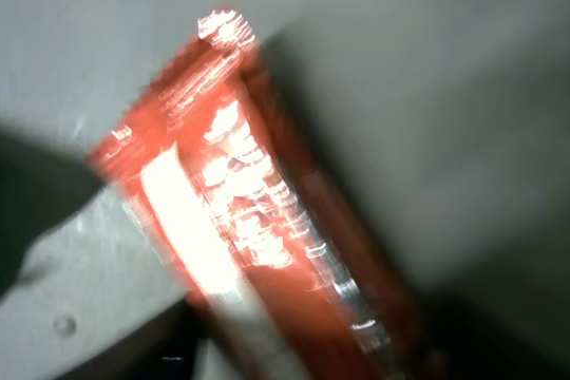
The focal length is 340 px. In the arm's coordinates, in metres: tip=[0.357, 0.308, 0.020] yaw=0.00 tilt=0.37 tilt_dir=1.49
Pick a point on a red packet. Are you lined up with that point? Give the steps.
Red packet: pixel (240, 207)
Spot straight below the gripper: (318, 311)
Error right in the picture ≈ -0.017 m
Error up in the picture ≈ 0.032 m
Picture right, in the arm's axes = (cos(yaw), sin(yaw)) = (cos(0.00), sin(0.00)) = (1.000, 0.000)
Picture up, in the arm's axes = (-sin(yaw), cos(yaw)) = (0.000, 1.000)
Move = error right × picture right + error up × picture up = -0.017 × (1.000, 0.000) + 0.032 × (0.000, 1.000) = (-0.017, 0.032) m
New position = tip + move = (0.357, 0.308) + (-0.017, 0.032) = (0.340, 0.340) m
Length of the move = √((-0.017)² + 0.032²) = 0.036 m
Lined up (within 0.02 m)? 0.036 ≥ 0.02, so no
